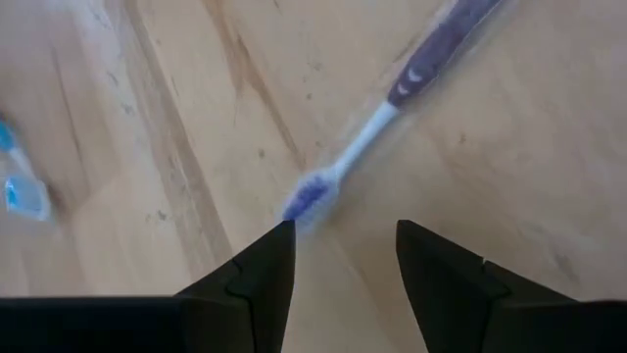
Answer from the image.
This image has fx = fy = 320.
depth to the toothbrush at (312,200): 13 centimeters
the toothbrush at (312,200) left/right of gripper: Left
